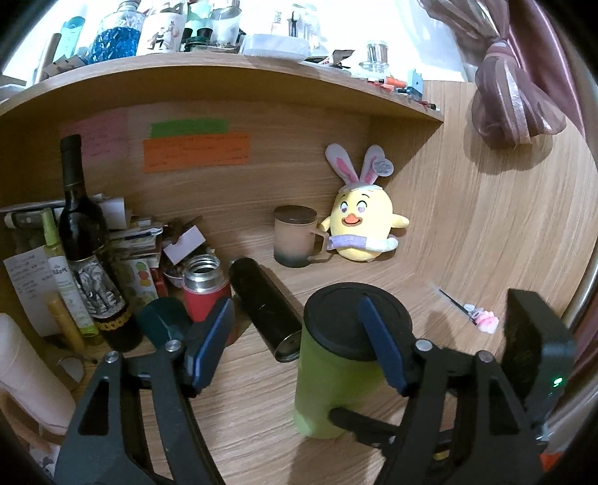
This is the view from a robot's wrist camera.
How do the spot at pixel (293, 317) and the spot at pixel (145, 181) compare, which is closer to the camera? spot at pixel (293, 317)
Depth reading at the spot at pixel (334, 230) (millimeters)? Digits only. 526
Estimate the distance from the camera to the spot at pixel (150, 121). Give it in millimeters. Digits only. 296
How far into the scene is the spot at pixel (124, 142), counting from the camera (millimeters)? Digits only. 285
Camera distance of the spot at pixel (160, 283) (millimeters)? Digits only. 323
